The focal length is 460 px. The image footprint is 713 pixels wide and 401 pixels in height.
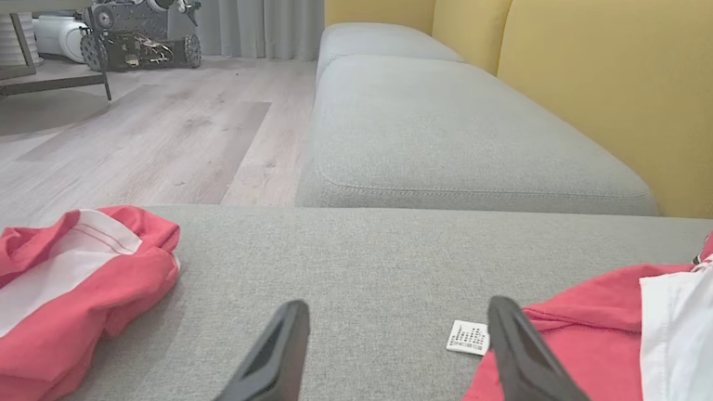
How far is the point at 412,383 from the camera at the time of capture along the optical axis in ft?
0.826

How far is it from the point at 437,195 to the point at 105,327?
1.515 feet

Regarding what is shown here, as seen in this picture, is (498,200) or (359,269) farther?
(498,200)

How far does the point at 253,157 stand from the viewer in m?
1.722

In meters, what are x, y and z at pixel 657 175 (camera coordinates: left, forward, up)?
(-0.510, 0.740, 0.045)

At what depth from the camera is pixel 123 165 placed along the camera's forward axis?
1586 millimetres

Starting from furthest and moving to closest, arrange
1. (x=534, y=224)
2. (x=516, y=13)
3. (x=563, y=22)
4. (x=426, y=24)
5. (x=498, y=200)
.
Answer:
1. (x=426, y=24)
2. (x=516, y=13)
3. (x=563, y=22)
4. (x=498, y=200)
5. (x=534, y=224)

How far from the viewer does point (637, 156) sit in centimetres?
80.0

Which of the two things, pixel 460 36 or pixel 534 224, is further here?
pixel 460 36

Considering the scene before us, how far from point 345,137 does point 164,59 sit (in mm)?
2754

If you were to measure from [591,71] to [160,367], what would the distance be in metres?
1.039

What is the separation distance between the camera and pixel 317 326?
11.68 inches

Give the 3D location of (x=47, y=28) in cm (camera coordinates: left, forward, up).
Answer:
(191.6, 311.6, 106.1)

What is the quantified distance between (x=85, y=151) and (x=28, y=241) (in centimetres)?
162.7

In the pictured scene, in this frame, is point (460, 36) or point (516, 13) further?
point (460, 36)

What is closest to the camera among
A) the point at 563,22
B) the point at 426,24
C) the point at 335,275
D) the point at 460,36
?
the point at 335,275

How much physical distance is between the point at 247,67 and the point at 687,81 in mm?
2999

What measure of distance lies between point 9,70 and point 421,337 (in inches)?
130.22

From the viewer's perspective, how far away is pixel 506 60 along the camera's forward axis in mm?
1549

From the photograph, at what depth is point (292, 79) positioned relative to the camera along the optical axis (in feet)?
10.124

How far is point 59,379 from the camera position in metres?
0.226

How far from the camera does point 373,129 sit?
2.607 ft

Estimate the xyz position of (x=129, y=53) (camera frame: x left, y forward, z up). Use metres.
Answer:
(1.379, 3.033, 0.886)
